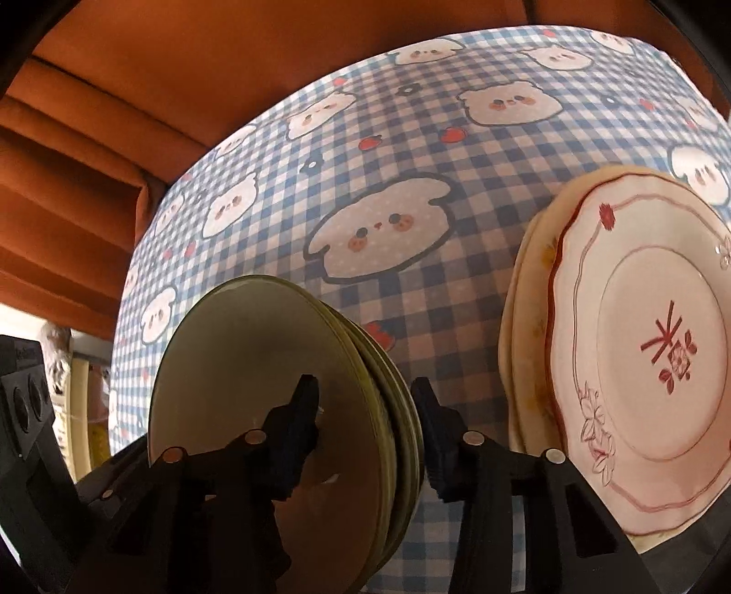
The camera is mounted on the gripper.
Tell me the distance between pixel [553, 359] and pixel [392, 230]. [centimeters] No need to be exact.
14 cm.
Tell me the distance between pixel [583, 291] and pixel [245, 248]. [centimeters] No need to be exact.
27 cm.
Tell me the distance between pixel [409, 173] and pixel [152, 171]. [centimeters] No need to be exact.
52 cm.
Range to pixel [583, 291] (centimeters)? No need to be exact.
9 cm.
Depth of pixel [245, 248] from the viewer (centimeters)? No need to be exact.
26 cm.
Pixel [392, 230] is how far from the camera (centimeters)? No need to be exact.
19 cm.
Depth check: is pixel [553, 359] in front of pixel [152, 171] from the camera's point of view? Answer yes or no.
Yes.
camera to pixel [409, 173] distance pls
[centimeters] No need to be exact.
20 cm.
